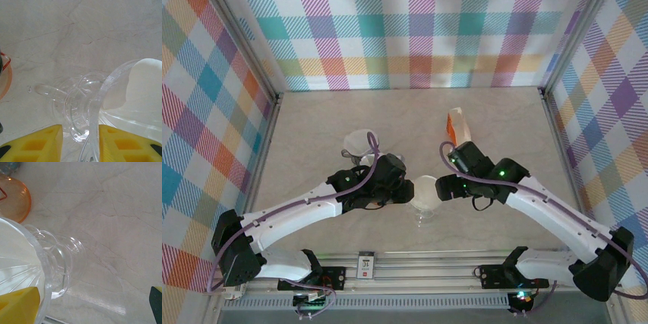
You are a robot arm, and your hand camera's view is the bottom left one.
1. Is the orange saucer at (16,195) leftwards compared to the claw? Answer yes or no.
yes
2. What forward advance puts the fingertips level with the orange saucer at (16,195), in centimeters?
~23.6 cm
